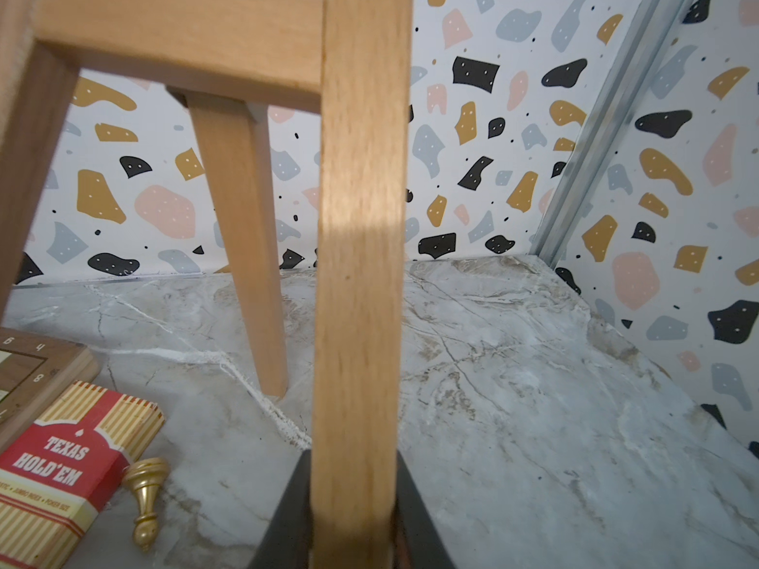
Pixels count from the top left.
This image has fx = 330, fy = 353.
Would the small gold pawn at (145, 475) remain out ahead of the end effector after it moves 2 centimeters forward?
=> yes
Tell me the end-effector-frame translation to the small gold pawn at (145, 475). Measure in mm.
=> Move the gripper 122 millimeters left, 94 millimeters down and 61 millimeters forward.
